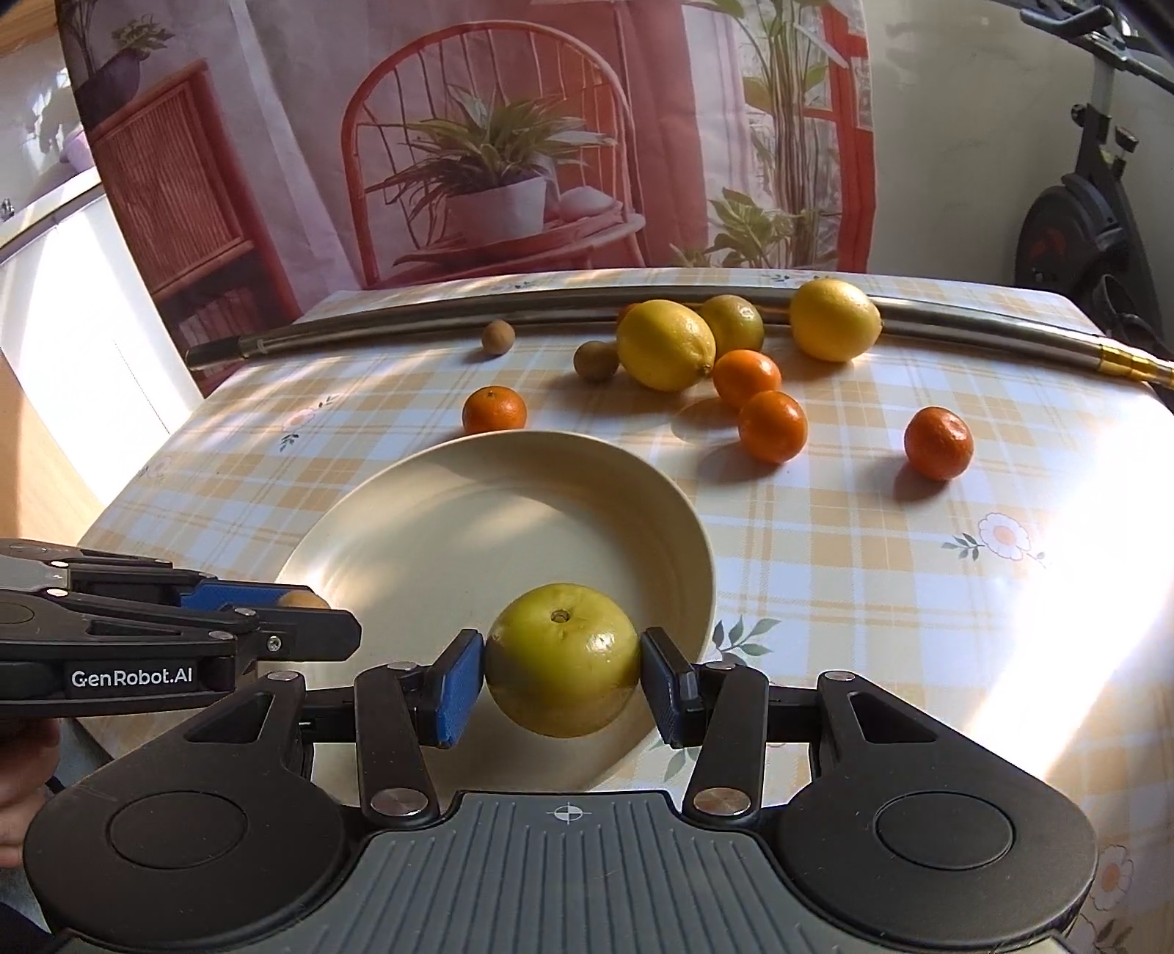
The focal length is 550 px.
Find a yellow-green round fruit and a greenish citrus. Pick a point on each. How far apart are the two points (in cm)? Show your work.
Yellow-green round fruit: at (563, 657), depth ~ 12.8 cm
Greenish citrus: at (732, 323), depth ~ 31.7 cm
Gap in the image plane ~ 18.6 cm
Depth gap = 31.7 - 12.8 = 18.9 cm
Total distance = sqrt(gap in the image plane**2 + depth gap**2) = sqrt(18.6**2 + 18.9**2) = 26.5 cm
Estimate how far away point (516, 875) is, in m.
0.047
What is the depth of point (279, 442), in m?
0.388
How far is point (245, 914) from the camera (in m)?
0.035
